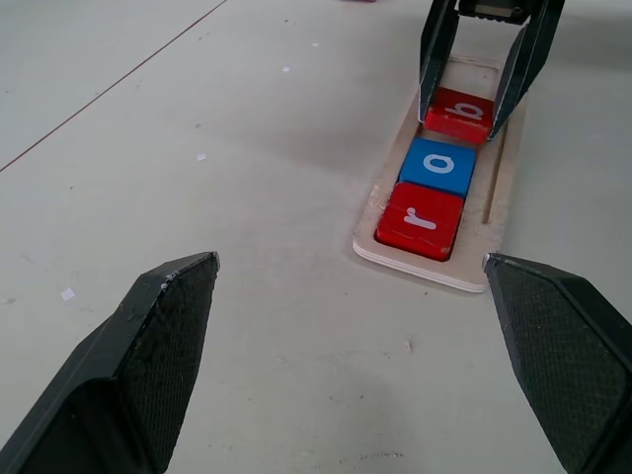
**Question:** Is the spot at pixel (x=309, y=347) less than 90 mm out from the lens? Write 1 for yes and 0 for no.
**Answer:** 0

**Question:** From where the camera stands, is the spot at pixel (x=547, y=375) or the spot at pixel (x=456, y=285) closer?
**Answer:** the spot at pixel (x=547, y=375)

**Question:** Find the distance between the spot at pixel (x=156, y=296) and the camera.
**Answer:** 70 mm

**Question:** which one closer to camera, the spot at pixel (x=174, y=18) or the spot at pixel (x=105, y=275)?
**Answer:** the spot at pixel (x=105, y=275)

**Question:** the camera and the spot at pixel (x=510, y=351) less than 200 mm apart? Write 1 for yes and 0 for no.
**Answer:** 1

